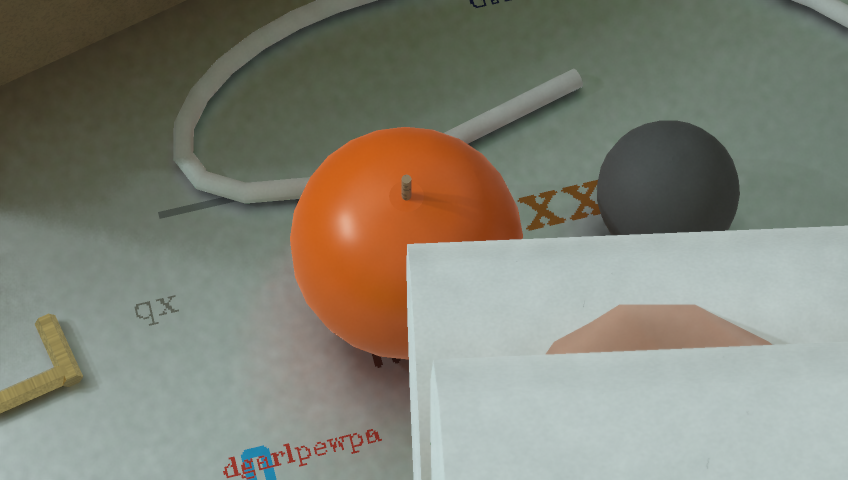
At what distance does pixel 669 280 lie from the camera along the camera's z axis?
436 millimetres

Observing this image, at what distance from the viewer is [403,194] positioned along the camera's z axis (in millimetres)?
588

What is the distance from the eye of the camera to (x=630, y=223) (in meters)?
0.622

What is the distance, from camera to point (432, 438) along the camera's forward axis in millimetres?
328

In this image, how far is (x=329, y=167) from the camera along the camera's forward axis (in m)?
0.605

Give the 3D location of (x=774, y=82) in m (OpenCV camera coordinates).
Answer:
(0.104, -0.047, 0.672)

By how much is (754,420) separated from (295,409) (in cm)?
35.2

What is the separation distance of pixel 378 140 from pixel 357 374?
7.0cm

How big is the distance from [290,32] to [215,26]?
2.3 centimetres

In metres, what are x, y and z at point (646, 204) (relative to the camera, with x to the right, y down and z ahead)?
(0.061, -0.010, 0.617)

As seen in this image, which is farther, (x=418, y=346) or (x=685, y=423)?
(x=418, y=346)

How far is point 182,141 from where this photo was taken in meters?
0.656

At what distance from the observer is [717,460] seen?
0.280 m

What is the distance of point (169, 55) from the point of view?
2.214 feet

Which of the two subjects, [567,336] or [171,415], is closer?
[567,336]

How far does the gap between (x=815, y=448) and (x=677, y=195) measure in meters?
0.336

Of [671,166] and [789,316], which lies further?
[671,166]

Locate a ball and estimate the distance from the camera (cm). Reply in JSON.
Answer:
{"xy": [667, 181], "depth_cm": 61.5}
